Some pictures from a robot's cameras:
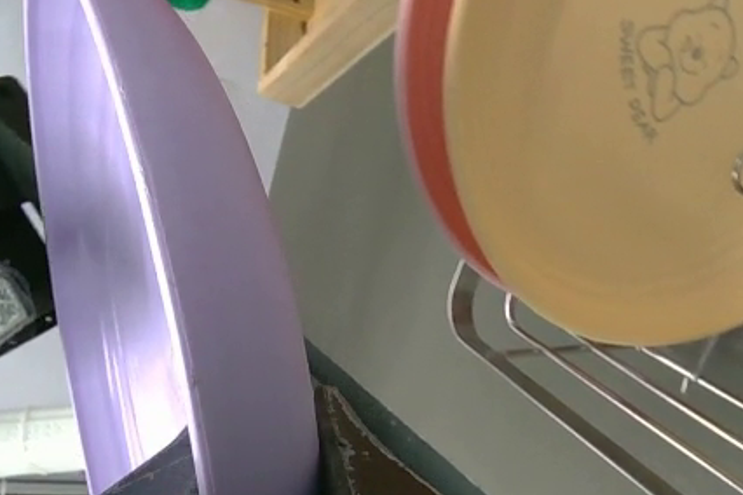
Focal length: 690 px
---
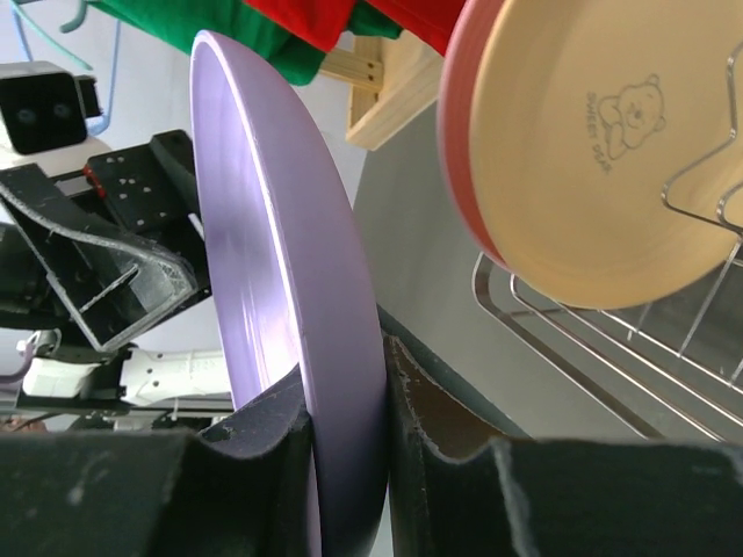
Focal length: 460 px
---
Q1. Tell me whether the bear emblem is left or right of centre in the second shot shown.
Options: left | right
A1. right

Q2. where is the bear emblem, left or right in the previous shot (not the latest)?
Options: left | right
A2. right

